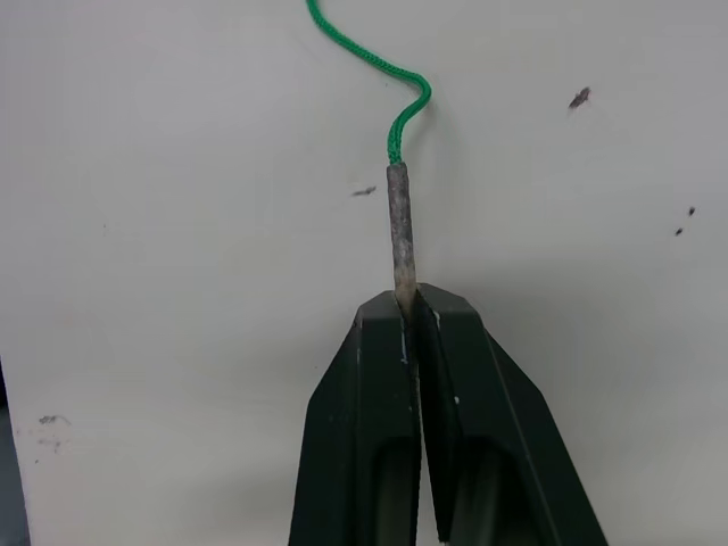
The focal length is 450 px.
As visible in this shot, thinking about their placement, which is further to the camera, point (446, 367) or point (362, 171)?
point (362, 171)

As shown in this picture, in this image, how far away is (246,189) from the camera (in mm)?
114

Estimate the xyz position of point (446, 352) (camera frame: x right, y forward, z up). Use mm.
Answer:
(13, 70, -13)

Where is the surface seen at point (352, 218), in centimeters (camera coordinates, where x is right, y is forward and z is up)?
(-0.3, 10.9, 1.2)

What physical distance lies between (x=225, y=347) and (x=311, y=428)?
0.165 ft

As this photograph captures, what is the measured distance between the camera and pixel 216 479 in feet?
0.331

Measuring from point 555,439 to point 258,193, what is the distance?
0.086 m

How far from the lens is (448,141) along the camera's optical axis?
112mm

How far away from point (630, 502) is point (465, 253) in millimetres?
63

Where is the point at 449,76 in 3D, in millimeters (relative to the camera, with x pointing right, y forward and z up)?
(22, 115, 50)

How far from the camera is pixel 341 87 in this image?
4.59 inches

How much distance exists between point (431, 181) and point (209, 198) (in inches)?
2.24

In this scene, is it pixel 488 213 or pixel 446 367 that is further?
pixel 488 213

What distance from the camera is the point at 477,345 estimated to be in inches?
2.77

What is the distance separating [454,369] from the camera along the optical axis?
0.067m

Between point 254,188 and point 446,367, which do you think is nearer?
point 446,367

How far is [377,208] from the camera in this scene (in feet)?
0.358

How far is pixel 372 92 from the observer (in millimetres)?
116

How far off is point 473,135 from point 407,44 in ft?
0.102

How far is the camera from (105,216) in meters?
0.117
